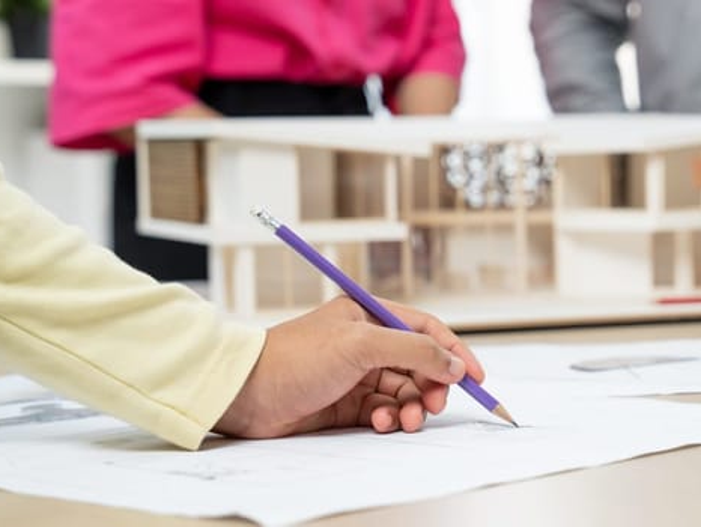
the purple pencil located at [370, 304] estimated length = 0.18 metres.
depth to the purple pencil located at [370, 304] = 1.11 metres.
